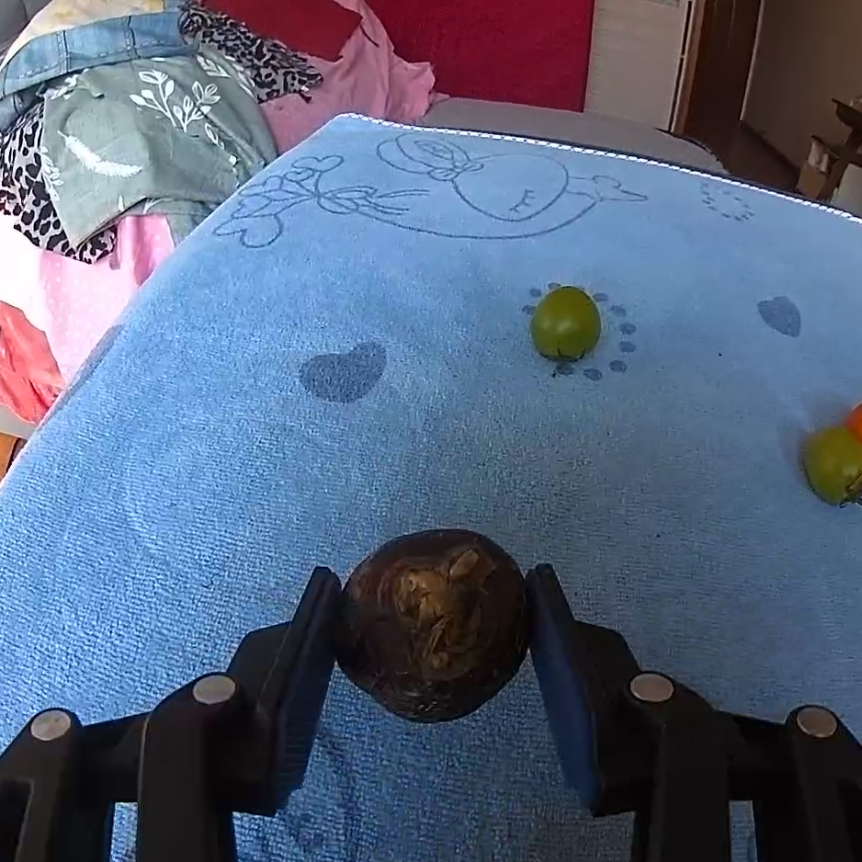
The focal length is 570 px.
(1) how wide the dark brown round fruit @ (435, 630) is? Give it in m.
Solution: 0.038 m
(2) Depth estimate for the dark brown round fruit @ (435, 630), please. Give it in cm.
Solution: 10.1 cm
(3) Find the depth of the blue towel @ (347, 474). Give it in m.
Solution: 0.183 m
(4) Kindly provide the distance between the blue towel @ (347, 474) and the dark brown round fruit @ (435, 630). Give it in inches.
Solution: 3.5 in
